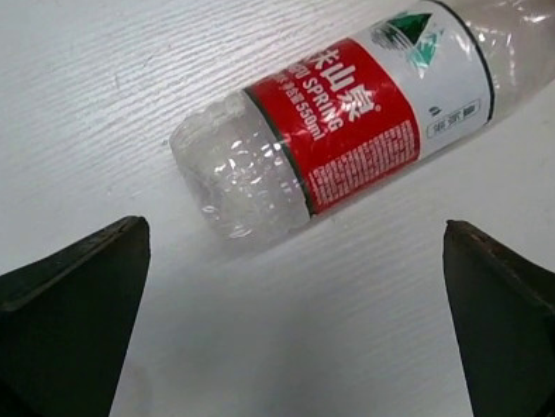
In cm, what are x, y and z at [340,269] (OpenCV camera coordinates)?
(3.1, 3.0, 27.6)

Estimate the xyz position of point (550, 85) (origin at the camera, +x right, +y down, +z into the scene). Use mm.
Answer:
(145, -65, 280)

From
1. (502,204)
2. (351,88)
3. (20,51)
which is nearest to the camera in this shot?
(351,88)

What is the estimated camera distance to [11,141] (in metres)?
0.259

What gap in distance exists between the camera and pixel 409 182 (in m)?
0.277

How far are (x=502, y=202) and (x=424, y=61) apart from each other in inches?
4.23

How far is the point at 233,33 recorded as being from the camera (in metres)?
0.265

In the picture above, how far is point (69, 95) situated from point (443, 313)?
211 millimetres

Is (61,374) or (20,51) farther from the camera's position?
(20,51)

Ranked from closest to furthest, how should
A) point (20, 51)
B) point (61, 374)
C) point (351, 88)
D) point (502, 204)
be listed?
point (61, 374) < point (351, 88) < point (20, 51) < point (502, 204)

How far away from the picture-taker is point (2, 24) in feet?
0.839

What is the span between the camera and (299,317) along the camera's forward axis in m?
0.276

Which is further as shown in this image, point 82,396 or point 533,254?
point 533,254

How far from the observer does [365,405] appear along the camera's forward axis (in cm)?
28.1

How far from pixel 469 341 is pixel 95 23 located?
221 mm

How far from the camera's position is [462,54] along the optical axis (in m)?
0.212

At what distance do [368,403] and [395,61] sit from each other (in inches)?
6.71

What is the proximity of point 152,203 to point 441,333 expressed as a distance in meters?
0.158

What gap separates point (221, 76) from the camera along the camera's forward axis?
10.46 inches

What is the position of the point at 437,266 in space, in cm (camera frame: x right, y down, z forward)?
(8.2, 3.0, 28.0)

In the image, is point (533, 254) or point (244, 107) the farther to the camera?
point (533, 254)

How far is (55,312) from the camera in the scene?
0.103 metres

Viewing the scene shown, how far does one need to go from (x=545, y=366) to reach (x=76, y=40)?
0.245m
